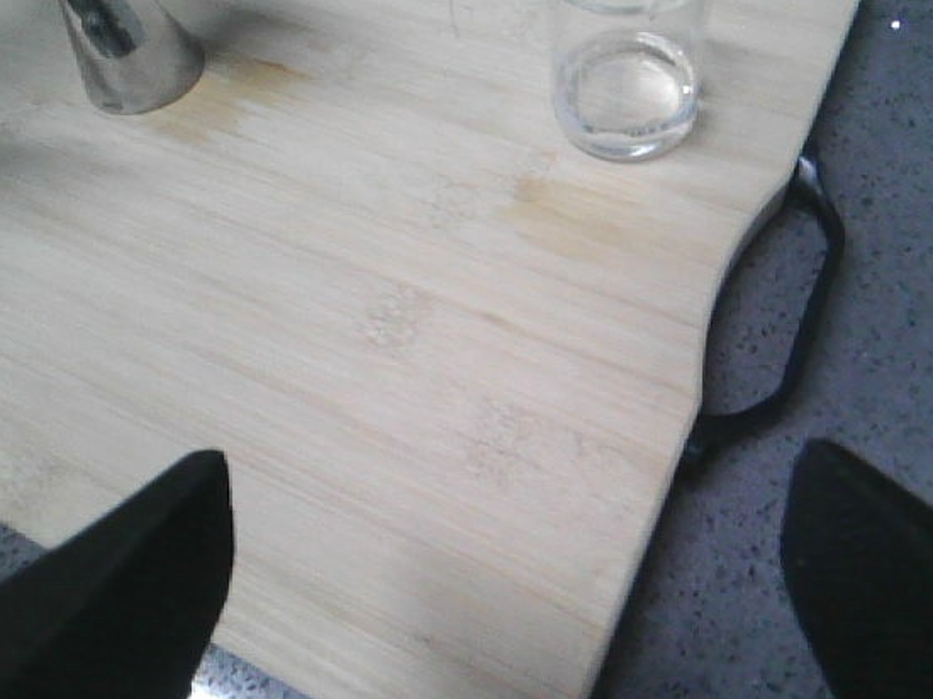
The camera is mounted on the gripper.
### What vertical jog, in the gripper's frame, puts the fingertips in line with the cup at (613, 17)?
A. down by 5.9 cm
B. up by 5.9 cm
B

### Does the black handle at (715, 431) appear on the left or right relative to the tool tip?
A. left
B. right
B

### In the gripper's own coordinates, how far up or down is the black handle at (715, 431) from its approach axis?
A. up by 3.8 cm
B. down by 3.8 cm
B

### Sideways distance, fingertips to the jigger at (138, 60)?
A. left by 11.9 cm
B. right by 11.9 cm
A

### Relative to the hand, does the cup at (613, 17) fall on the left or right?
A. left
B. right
B

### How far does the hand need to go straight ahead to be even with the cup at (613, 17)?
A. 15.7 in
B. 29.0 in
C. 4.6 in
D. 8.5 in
C

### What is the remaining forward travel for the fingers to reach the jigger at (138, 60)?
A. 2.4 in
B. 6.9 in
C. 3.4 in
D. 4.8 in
B

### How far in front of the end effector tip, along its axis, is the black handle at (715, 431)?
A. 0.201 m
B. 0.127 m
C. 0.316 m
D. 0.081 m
D

